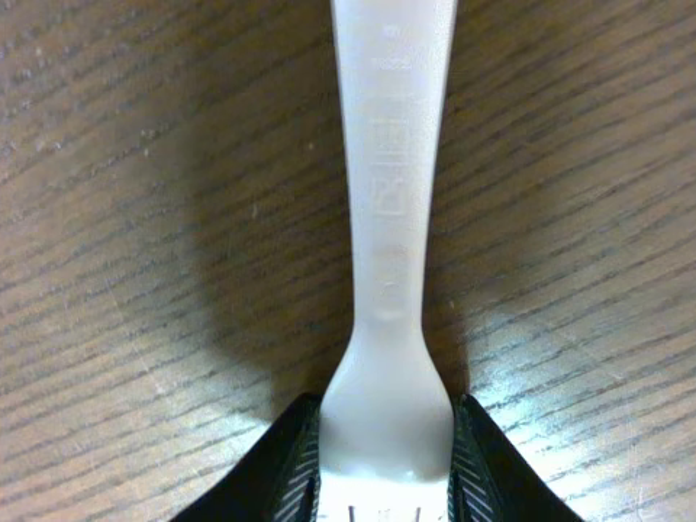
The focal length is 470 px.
Input: Judging from the image, how far is the spot at (396, 489) from the spot at (457, 299), in centimetres? Answer in JSON.
Output: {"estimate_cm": 3.9}
Input: The spot at (457, 299) is less than 20 cm from camera, true? Answer in JSON.
Output: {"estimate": true}
Input: In this picture, how far from the camera is the spot at (483, 239), in centimetres? Answer in JSON.
Output: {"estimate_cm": 8.4}
Input: I'm wondering how far the spot at (601, 163) is from the spot at (152, 296). [centimetres] Answer in JSON.
Output: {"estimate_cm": 8.6}
Input: What's the distance to the spot at (105, 312) from the camera position, in centimetres? Answer in JSON.
Output: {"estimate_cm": 9.5}
